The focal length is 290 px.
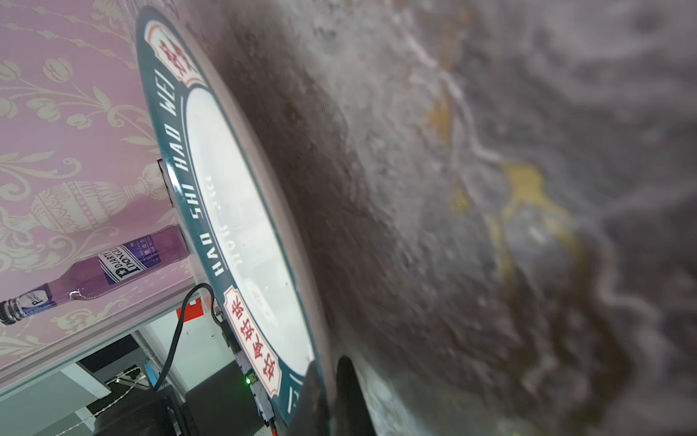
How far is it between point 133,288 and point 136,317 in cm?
6.2

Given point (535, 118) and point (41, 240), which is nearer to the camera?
point (535, 118)

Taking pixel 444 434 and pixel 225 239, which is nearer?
pixel 444 434

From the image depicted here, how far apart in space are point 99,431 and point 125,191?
0.300 m

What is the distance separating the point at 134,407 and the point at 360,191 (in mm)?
264

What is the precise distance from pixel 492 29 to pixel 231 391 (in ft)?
0.976

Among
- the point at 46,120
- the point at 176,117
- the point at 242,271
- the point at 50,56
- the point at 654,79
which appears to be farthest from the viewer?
the point at 46,120

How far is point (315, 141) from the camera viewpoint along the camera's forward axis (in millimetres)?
76

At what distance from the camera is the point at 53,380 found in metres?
0.565

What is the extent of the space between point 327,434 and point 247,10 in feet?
0.353

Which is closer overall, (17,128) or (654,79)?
(654,79)

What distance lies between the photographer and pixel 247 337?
18.7cm

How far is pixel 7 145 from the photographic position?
0.923 ft

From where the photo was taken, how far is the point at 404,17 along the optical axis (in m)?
0.045

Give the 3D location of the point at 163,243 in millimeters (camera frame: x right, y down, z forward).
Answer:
(-273, 35, 409)

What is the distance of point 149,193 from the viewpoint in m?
0.420

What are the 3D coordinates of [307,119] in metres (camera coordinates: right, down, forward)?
(-0.011, -0.024, 0.075)

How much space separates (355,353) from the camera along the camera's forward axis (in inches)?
4.10

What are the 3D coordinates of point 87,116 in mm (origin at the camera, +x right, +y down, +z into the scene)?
(-305, -111, 313)

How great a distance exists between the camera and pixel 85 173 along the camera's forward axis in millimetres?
347

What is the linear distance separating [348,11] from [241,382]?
0.287 m

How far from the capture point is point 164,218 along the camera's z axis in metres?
0.463

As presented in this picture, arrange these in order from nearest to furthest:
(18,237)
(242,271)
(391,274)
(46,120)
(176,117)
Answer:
1. (391,274)
2. (176,117)
3. (242,271)
4. (46,120)
5. (18,237)
